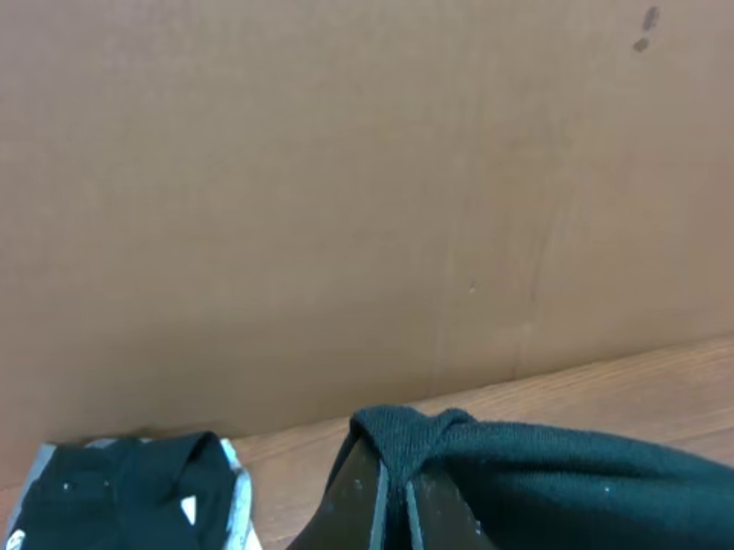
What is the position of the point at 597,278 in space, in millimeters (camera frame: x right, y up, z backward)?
(330, -6, -691)

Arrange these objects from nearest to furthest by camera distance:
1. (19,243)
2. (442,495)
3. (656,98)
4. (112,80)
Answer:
(442,495)
(112,80)
(19,243)
(656,98)

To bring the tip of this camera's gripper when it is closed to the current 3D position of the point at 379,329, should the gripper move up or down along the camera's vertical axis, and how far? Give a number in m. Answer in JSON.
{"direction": "down", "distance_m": 0.038}

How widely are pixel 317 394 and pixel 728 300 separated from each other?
70.4cm

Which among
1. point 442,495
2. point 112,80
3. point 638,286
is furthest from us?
point 638,286

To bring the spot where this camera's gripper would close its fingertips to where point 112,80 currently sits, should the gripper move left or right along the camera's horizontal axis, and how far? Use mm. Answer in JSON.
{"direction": "left", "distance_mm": 199}

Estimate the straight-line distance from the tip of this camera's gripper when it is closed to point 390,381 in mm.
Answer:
658

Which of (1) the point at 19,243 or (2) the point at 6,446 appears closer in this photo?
(1) the point at 19,243

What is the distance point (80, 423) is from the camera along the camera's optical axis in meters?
0.659

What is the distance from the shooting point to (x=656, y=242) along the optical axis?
0.665 metres

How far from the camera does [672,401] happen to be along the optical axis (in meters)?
0.775

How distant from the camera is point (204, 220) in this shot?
1.614 ft

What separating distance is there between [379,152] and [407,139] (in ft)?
0.096

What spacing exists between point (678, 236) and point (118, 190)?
0.689 metres

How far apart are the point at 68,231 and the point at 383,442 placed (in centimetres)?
48.1

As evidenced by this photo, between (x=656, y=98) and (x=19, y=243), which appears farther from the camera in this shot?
(x=656, y=98)

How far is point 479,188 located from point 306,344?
293mm

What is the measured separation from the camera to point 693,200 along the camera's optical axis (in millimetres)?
625

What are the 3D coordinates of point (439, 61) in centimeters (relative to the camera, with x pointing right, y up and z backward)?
(6.5, 18.9, -43.6)

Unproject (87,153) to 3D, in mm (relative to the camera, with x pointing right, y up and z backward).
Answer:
(-230, 101, -424)

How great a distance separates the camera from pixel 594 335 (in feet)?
2.572

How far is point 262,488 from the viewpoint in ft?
2.295

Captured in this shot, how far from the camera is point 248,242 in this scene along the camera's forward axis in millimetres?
520

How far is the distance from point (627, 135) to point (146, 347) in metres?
0.600

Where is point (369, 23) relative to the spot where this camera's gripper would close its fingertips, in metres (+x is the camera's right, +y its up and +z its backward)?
(-0.003, 0.238, -0.307)

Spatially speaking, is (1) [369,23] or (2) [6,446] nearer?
(1) [369,23]

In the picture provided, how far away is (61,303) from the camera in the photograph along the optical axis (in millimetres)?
523
